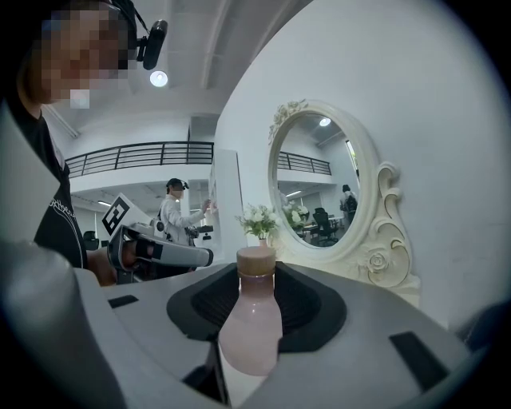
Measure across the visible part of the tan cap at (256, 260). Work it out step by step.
True span ≈ 3.2 cm
Opposite edges: (236, 260), (275, 260)
Apparent span = 275 − 236 = 39 px
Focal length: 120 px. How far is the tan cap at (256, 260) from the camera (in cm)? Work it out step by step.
Distance = focal length × true span / apparent span = 120 × 3.2 / 39 = 9.8 cm
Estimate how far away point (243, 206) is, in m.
1.268
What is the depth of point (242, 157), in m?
1.199
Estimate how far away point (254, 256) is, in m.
0.092
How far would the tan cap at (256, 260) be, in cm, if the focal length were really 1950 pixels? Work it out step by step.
Distance = focal length × true span / apparent span = 1950 × 3.2 / 39 = 160.0 cm
